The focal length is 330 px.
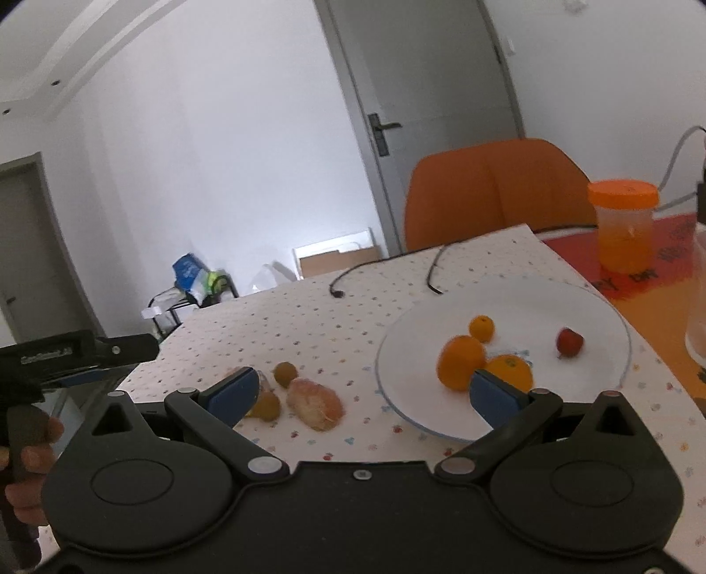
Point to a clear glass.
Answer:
[696, 309]

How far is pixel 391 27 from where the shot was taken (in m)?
1.293

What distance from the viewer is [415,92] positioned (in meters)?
1.439

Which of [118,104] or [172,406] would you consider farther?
[118,104]

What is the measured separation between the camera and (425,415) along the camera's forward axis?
0.681ft

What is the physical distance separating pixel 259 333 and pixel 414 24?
1709 millimetres

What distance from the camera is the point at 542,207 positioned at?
663 mm

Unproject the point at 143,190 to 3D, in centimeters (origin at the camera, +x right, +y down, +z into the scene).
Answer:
(-147.0, -67.9, 177.7)

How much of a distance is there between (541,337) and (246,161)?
5.921ft

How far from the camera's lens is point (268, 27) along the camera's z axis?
133.2 centimetres

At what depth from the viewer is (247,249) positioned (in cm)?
189.3

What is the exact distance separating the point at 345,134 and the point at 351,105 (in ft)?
0.514

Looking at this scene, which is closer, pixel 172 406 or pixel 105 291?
pixel 172 406

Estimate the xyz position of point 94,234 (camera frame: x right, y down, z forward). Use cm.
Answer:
(-210.8, -45.2, 191.7)

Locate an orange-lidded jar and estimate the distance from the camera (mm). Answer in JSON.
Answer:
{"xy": [624, 225], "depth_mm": 294}

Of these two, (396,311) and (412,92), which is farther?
(412,92)

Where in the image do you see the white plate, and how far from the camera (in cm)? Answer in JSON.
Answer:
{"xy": [586, 309], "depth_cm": 24.2}

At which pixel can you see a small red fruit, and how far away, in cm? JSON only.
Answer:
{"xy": [571, 341], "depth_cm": 22.5}

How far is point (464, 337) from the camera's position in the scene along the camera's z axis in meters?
0.244

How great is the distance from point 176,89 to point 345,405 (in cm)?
213.8

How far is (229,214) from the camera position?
1.812m
